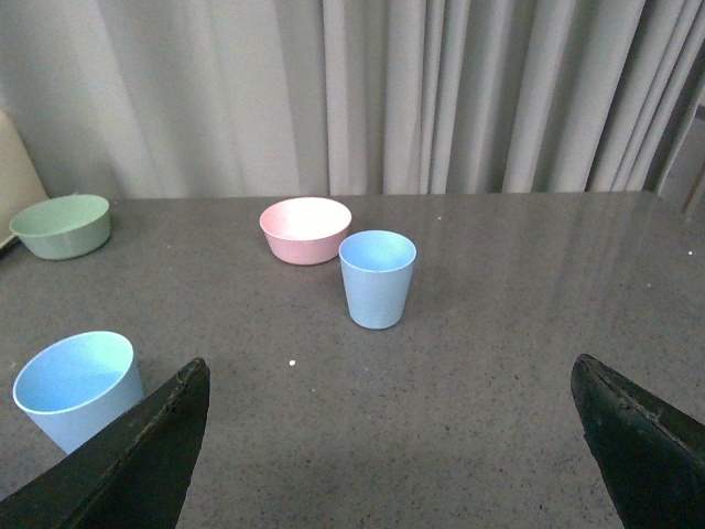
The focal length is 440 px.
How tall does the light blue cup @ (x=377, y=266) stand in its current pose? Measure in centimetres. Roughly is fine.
8 centimetres
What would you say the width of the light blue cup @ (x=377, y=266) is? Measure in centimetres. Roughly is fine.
6 centimetres
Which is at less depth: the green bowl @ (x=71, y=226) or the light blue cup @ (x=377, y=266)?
the light blue cup
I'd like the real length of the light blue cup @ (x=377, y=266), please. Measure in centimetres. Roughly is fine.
10 centimetres
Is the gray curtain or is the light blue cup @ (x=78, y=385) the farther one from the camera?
the gray curtain
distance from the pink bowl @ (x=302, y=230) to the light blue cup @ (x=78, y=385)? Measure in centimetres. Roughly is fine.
35 centimetres
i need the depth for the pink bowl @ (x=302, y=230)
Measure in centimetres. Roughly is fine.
62 centimetres
